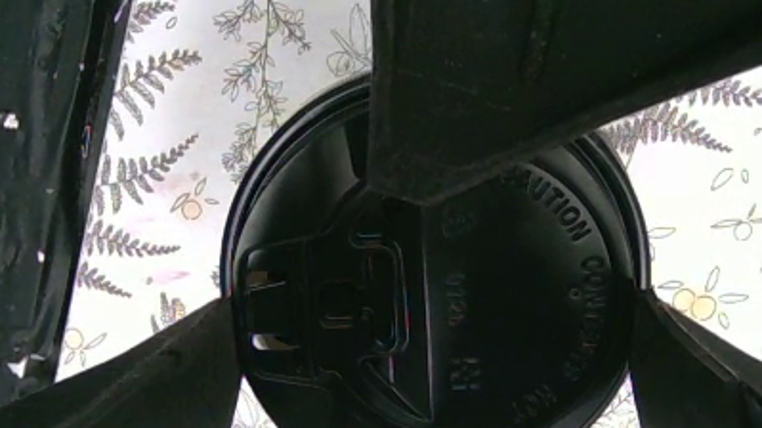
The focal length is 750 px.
Measured from the camera, the black lid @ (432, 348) is 14 centimeters away.
